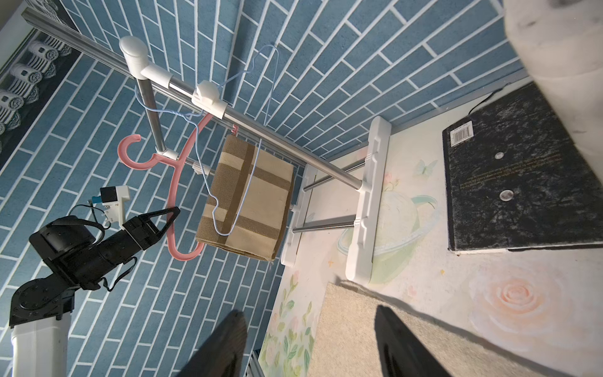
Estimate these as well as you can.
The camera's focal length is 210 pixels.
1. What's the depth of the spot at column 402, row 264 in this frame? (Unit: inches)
Around 15.4 in.
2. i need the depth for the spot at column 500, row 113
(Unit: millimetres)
Somewhere near 321 mm.
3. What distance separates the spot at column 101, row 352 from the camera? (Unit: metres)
About 0.610 m.
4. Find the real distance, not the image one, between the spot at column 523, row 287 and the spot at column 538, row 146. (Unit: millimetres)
Looks like 164 mm.
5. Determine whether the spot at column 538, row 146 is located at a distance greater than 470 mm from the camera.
no
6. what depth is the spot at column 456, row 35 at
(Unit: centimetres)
33.9 cm, roughly.
